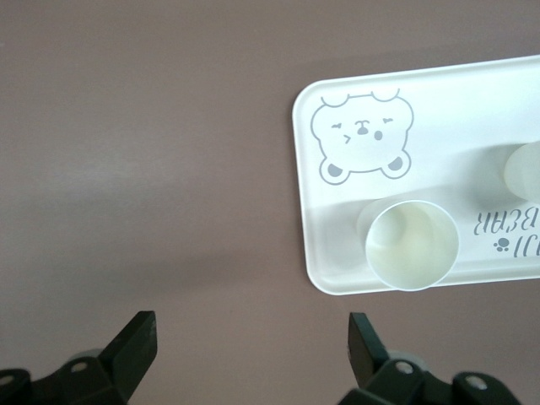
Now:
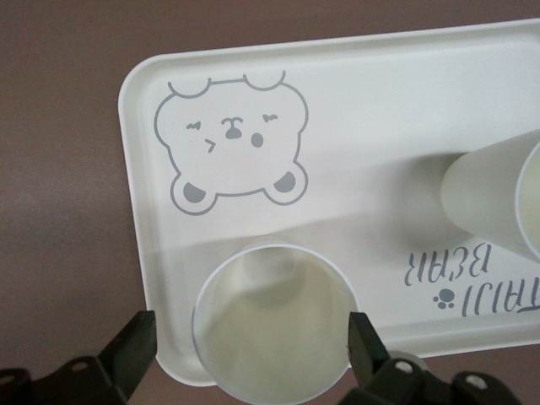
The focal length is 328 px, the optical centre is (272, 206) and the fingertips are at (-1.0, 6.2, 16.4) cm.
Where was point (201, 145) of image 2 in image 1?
[341, 139]
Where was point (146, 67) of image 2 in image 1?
[310, 89]
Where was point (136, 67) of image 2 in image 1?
[304, 90]
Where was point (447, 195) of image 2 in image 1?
[509, 173]
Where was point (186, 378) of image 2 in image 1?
[326, 289]
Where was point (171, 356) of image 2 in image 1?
[317, 275]
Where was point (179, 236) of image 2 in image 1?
[324, 199]
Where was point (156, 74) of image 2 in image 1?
[314, 92]
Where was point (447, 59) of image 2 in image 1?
[516, 78]
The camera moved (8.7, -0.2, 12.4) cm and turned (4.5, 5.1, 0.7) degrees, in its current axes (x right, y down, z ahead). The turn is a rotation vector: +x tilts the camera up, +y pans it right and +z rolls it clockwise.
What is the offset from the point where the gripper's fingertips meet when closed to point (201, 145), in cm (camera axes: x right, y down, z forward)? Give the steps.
In image 1: (341, 139)
Lens distortion: small
With the camera's turn undone = (341, 139) rotated by (-4.5, -5.1, -0.7) degrees = (310, 166)
Parallax in x = 310 - 201 = 109 px
Pixels from centre = 310 - 272 = 38 px
Depth = (focal length × move right - pixels from centre × move ahead) / parallax = (328 × 8.7 - 38 × 12.4) / 109 = (2853.6 - 471.2) / 109 = 2382.4 / 109 = 21.9 cm
Right of the camera = (x - centre x) × depth / focal length = (201 - 272) × 21.9 / 328 = -4.7 cm
Down from the camera = (y - centre y) × depth / focal length = (145 - 206) × 21.9 / 328 = -4.1 cm
From the fingertips = (right, down, depth) - fingertips = (-4.7, -4.1, 21.9) - (-1.0, 6.2, 16.4) = (-3.7, -10.3, 5.5) cm
Is that point where the fingertips would close? no
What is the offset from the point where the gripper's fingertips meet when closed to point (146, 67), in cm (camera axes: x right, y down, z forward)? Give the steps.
In image 1: (310, 89)
Lens distortion: small
With the camera's turn undone = (310, 89) rotated by (-4.5, -5.1, -0.7) degrees = (279, 118)
Parallax in x = 279 - 146 = 133 px
Pixels from centre = 279 - 272 = 7 px
Depth = (focal length × move right - pixels from centre × move ahead) / parallax = (328 × 8.7 - 7 × 12.4) / 133 = (2853.6 - 86.8) / 133 = 2766.8 / 133 = 20.8 cm
Right of the camera = (x - centre x) × depth / focal length = (146 - 272) × 20.8 / 328 = -8.0 cm
Down from the camera = (y - centre y) × depth / focal length = (67 - 206) × 20.8 / 328 = -8.8 cm
From the fingertips = (right, down, depth) - fingertips = (-8.0, -8.8, 20.8) - (-1.0, 6.2, 16.4) = (-7.0, -15.0, 4.4) cm
Is that point where the fingertips would close? no
